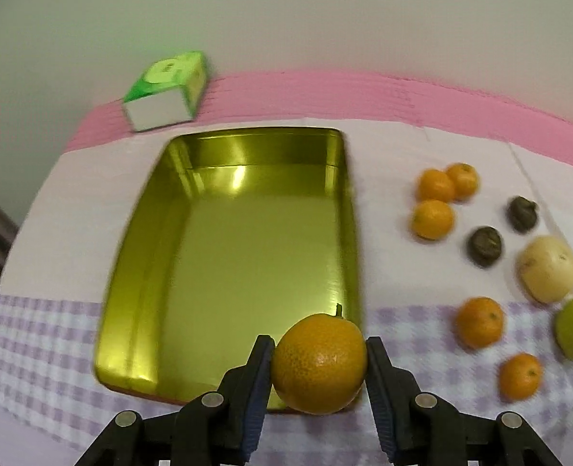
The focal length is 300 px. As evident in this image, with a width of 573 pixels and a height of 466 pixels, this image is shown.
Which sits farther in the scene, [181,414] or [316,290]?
[316,290]

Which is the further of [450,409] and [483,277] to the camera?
[483,277]

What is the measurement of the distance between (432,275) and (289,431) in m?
0.168

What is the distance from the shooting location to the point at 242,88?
0.416 metres

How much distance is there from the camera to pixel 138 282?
0.223 meters

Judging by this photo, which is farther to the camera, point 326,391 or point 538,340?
point 538,340

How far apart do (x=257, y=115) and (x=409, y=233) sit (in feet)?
0.807

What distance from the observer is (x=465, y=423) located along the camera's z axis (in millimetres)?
58

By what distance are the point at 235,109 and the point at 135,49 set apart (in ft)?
0.782

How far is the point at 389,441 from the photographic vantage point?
62 mm

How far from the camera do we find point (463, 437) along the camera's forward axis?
0.050 m

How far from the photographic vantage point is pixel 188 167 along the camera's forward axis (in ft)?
1.007

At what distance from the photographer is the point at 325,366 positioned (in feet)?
0.305

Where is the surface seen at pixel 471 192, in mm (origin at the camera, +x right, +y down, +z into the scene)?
(185, -45, 255)

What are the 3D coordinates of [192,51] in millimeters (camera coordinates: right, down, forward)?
(-159, -296, 398)

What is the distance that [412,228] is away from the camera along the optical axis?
9.58 inches

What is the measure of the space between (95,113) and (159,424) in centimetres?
57.7
